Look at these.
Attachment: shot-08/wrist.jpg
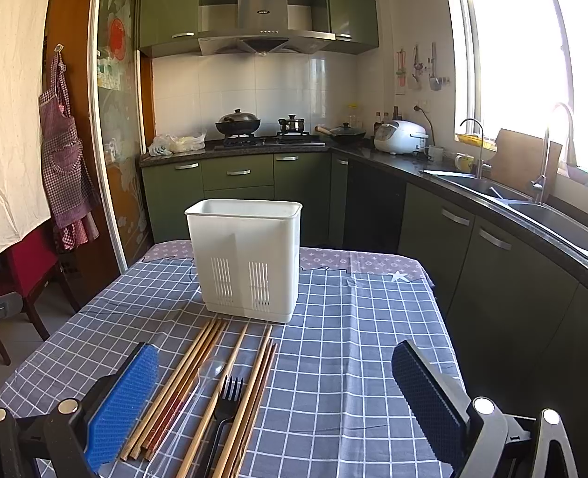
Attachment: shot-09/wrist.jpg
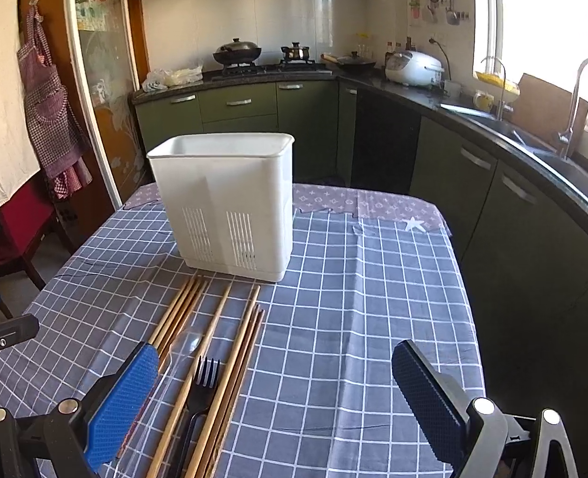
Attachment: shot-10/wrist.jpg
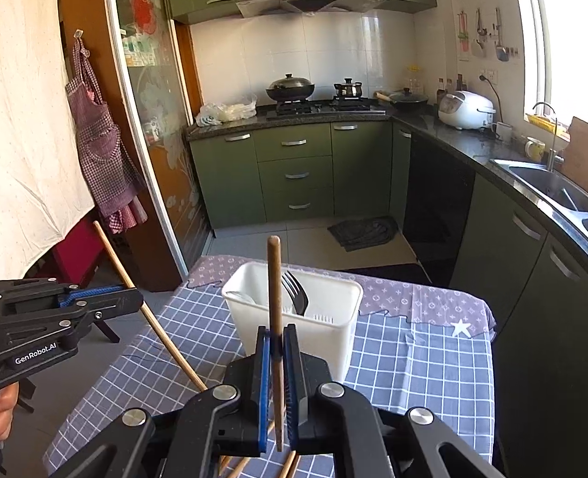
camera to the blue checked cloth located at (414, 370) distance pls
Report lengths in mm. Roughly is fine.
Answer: approx. 355 mm
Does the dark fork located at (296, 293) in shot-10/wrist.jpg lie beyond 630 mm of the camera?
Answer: no
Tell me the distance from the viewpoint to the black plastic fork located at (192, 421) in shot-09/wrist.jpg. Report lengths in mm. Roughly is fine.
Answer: approx. 196 mm
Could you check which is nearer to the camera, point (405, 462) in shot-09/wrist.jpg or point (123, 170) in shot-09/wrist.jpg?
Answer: point (405, 462) in shot-09/wrist.jpg
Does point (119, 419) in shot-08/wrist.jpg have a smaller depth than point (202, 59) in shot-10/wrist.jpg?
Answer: yes
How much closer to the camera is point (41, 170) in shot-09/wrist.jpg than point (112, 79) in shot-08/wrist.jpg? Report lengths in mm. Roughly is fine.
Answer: 230 mm
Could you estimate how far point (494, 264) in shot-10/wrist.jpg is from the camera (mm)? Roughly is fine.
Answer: approx. 821 mm
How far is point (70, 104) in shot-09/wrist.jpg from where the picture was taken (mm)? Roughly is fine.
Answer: approx. 871 mm
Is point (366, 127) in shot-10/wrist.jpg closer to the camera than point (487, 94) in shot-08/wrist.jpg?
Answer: no
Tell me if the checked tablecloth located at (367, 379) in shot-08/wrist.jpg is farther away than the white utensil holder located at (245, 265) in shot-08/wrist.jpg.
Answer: no
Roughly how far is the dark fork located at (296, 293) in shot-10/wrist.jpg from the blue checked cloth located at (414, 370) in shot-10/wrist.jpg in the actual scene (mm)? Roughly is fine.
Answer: approx. 215 mm
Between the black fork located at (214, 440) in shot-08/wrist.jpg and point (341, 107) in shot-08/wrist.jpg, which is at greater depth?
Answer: point (341, 107) in shot-08/wrist.jpg
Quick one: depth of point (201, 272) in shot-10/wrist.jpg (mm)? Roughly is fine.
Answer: approx. 593 mm
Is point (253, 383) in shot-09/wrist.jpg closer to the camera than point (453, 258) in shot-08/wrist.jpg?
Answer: yes
